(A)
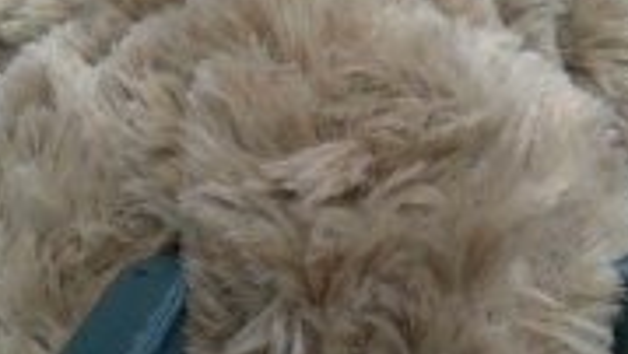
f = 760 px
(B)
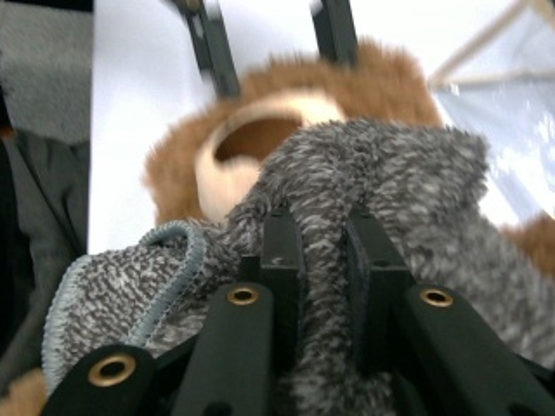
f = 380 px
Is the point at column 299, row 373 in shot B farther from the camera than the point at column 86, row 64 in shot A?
No.
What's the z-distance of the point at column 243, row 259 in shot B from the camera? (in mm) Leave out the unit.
88
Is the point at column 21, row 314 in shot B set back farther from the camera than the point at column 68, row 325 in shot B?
Yes.
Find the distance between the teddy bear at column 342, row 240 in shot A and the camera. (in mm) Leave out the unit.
85
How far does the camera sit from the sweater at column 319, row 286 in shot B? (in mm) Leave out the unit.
85
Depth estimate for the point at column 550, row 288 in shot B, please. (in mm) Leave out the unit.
88
